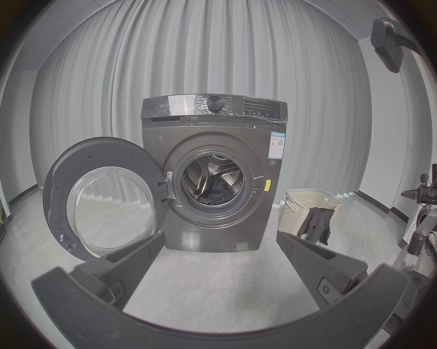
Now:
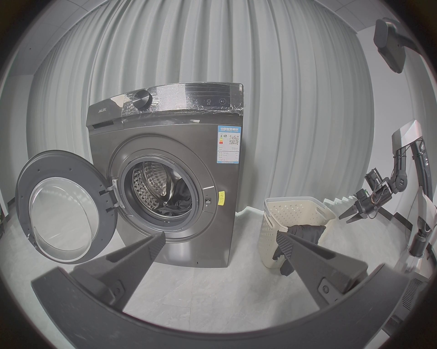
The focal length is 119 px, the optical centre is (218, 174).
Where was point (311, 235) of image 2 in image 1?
[325, 215]
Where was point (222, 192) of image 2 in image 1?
[269, 180]
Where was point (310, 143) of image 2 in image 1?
[317, 144]
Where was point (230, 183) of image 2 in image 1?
[274, 174]
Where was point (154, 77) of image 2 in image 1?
[183, 78]
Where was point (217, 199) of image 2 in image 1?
[264, 186]
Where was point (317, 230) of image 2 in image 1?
[329, 212]
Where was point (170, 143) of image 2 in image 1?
[234, 142]
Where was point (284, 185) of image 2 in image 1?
[295, 181]
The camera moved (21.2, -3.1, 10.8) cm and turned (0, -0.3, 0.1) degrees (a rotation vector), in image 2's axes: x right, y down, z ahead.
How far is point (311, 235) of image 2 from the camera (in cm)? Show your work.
Same point in image 1: (325, 215)
Lens distortion: too large to triangulate
Estimated depth ≈ 40.6 cm
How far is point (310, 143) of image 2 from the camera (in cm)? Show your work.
Same point in image 1: (317, 144)
Lens distortion: too large to triangulate
Estimated depth ≈ 87.3 cm
